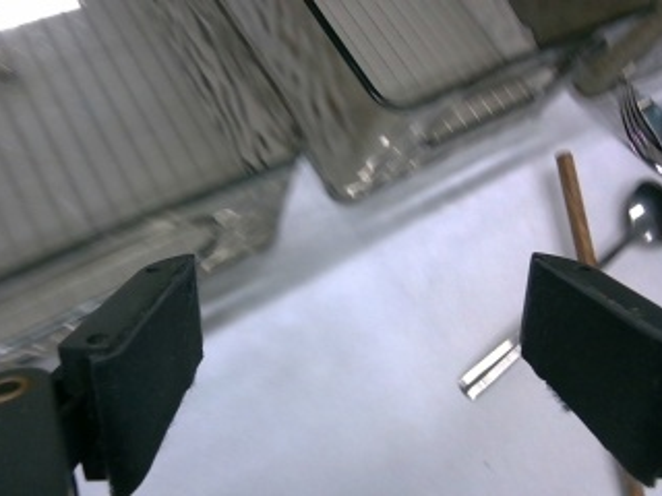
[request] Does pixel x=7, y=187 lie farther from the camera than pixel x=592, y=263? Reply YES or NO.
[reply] NO
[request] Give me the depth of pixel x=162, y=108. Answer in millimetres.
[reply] Its depth is about 215 mm.
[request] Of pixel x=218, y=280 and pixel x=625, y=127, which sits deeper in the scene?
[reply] I'd go with pixel x=625, y=127.
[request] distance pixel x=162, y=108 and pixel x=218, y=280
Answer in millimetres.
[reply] Just about 90 mm.
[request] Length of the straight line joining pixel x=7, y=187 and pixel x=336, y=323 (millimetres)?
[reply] About 152 mm, straight-line.
